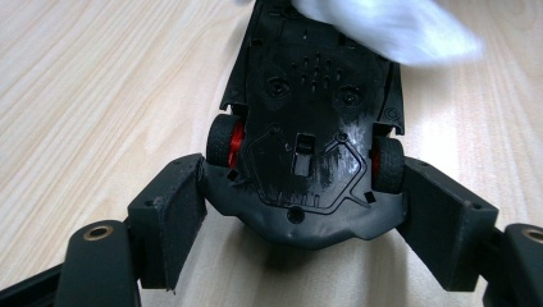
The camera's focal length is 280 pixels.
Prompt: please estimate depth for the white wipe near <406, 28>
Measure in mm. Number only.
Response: 91

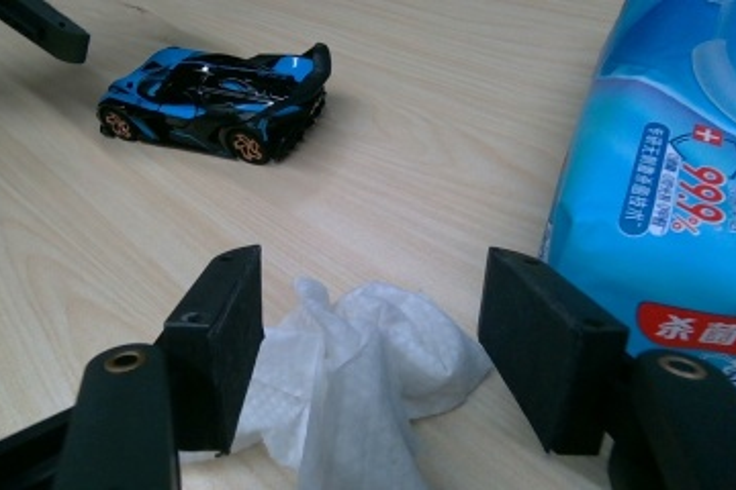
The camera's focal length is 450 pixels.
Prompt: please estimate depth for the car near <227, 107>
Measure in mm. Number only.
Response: 227

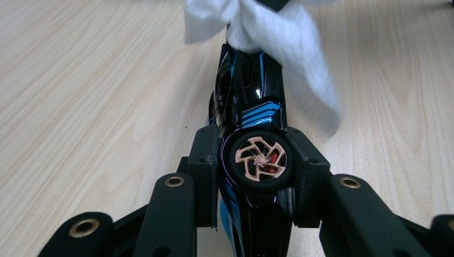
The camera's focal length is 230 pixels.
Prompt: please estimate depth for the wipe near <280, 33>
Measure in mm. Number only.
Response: 95

